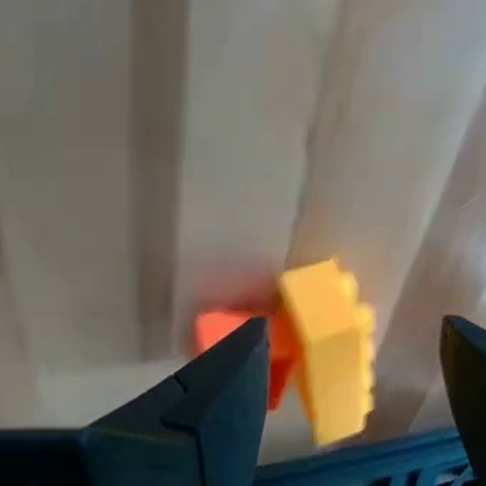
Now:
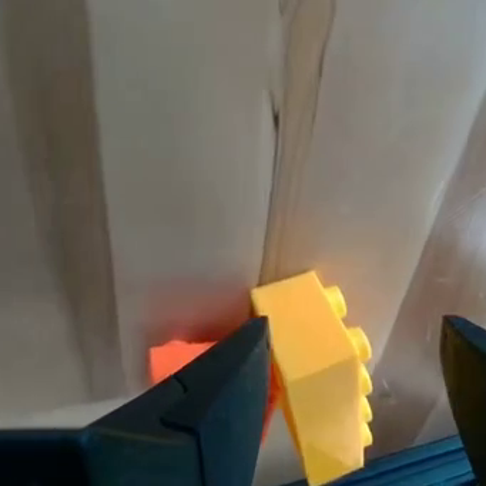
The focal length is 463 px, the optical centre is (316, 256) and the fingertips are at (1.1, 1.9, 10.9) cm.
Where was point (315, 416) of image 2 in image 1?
[327, 374]
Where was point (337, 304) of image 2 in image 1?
[350, 287]
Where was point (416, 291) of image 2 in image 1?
[410, 290]
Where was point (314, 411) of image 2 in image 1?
[327, 369]
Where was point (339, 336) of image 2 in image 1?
[350, 310]
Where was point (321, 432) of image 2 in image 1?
[331, 389]
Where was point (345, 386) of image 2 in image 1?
[351, 355]
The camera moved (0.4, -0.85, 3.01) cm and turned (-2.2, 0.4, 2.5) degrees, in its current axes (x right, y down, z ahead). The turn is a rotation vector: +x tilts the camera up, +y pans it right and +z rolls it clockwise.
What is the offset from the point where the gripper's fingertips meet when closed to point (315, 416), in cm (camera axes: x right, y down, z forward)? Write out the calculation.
Match in image 1: (327, 374)
Lens distortion: small
Without the rotation = (327, 374) rotated by (2.2, -0.4, -2.5) degrees = (328, 355)
Shift in y = 355 − 416 = -61 px
Pixels from centre = 355 − 256 = 99 px
Depth = (focal length × move down − pixels from centre × move ahead) / shift = (463 × (-0.85) − 99 × 3.01) / (-61) = (-393.55 − 297.99) / (-61) = -691.54 / (-61) = 11.3 cm
Right of the camera = (x − centre x) × depth / focal length = (315 − 316) × 11.3 / 463 = 0.0 cm
Down from the camera = (y − centre y) × depth / focal length = (416 − 256) × 11.3 / 463 = 3.9 cm
Offset = (right, down, depth) − fingertips = (0.0, 3.9, 11.3) − (1.1, 1.9, 10.9) = (-1.1, 2.0, 0.4) cm
Between the fingers? no
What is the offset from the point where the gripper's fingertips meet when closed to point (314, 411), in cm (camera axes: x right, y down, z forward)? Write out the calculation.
Match in image 1: (327, 369)
Lens distortion: small
Without the rotation = (327, 369) rotated by (2.2, -0.4, -2.5) degrees = (328, 350)
Shift in y = 350 − 411 = -61 px
Pixels from centre = 350 − 256 = 94 px
Depth = (focal length × move down − pixels from centre × move ahead) / shift = (463 × (-0.85) − 94 × 3.01) / (-61) = (-393.55 − 282.94) / (-61) = -676.49 / (-61) = 11.1 cm
Right of the camera = (x − centre x) × depth / focal length = (314 − 316) × 11.1 / 463 = 0.0 cm
Down from the camera = (y − centre y) × depth / focal length = (411 − 256) × 11.1 / 463 = 3.7 cm
Offset = (right, down, depth) − fingertips = (0.0, 3.7, 11.1) − (1.1, 1.9, 10.9) = (-1.1, 1.8, 0.2) cm
Between the fingers? no
